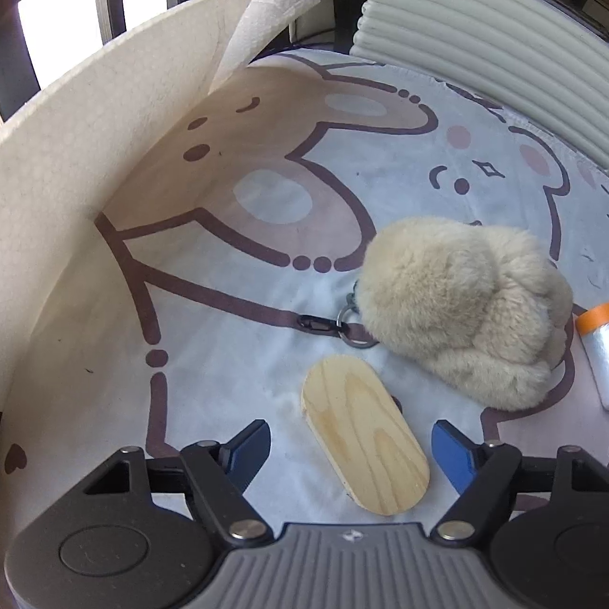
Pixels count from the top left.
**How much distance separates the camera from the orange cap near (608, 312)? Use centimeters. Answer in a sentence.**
The estimated depth of the orange cap near (608, 312) from the camera is 22.8 centimeters.

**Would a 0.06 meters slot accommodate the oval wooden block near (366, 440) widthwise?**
yes

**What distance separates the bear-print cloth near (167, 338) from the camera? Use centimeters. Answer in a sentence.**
The bear-print cloth near (167, 338) lies at roughly 19.9 centimeters from the camera.

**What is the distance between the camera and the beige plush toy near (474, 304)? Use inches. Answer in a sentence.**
From the viewpoint of this photo, the beige plush toy near (474, 304) is 6.6 inches away.

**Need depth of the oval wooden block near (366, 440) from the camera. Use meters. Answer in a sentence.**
The oval wooden block near (366, 440) sits 0.178 meters from the camera.

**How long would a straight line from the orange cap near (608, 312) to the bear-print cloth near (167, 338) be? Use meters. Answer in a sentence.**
Taking depth into account, the orange cap near (608, 312) and the bear-print cloth near (167, 338) are 0.324 meters apart.

